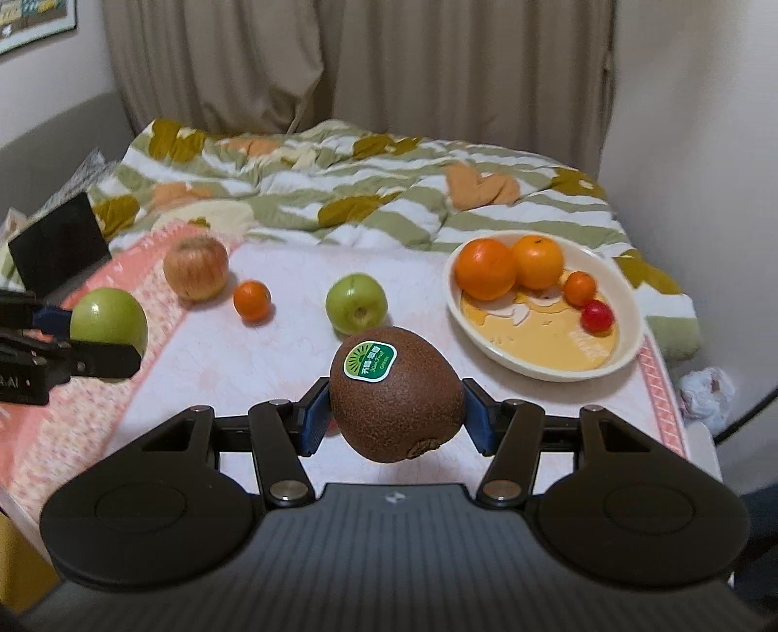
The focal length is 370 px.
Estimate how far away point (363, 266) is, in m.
0.391
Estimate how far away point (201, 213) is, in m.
0.789
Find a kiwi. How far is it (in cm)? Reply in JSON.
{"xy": [403, 415], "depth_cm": 11.2}
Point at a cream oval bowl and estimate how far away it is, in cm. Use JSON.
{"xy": [617, 290], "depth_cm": 32.7}
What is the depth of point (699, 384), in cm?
54.5
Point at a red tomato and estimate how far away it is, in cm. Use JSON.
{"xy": [598, 319], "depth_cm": 29.8}
